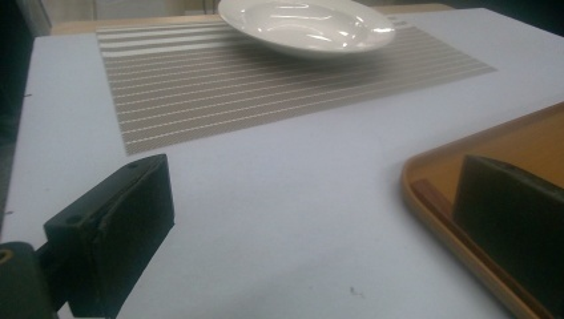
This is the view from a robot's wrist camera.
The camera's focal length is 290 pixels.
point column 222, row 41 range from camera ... 35.0 cm
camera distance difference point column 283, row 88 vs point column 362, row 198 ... 9.6 cm
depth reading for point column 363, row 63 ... 35.8 cm
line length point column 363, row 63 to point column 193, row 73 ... 20.5 cm
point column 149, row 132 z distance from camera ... 22.1 cm
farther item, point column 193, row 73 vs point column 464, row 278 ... point column 193, row 73
